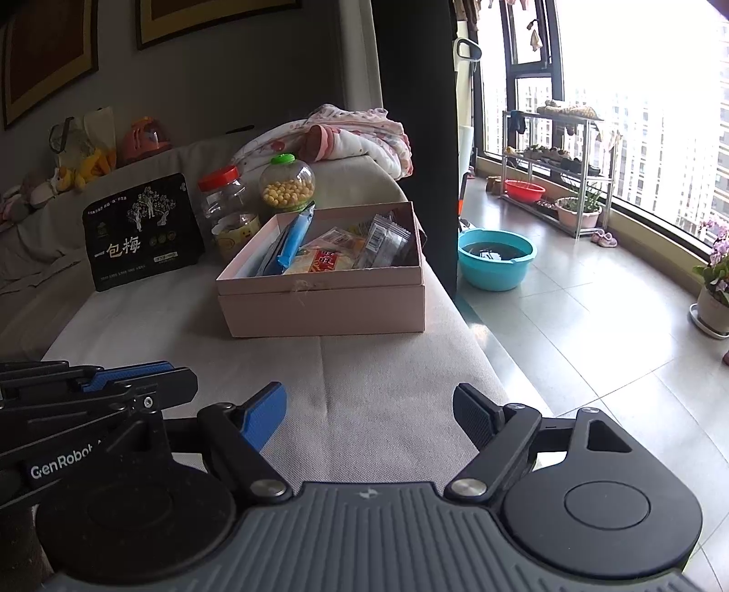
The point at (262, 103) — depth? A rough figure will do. around 110 cm
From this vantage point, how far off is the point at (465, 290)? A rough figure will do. around 144 cm
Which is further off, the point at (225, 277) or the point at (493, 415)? the point at (225, 277)
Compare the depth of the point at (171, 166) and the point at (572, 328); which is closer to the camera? the point at (171, 166)
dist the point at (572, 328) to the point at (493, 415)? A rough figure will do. around 131 cm
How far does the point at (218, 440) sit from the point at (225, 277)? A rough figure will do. around 28 cm
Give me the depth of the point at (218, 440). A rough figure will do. around 7 cm
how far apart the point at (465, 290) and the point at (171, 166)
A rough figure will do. around 128 cm
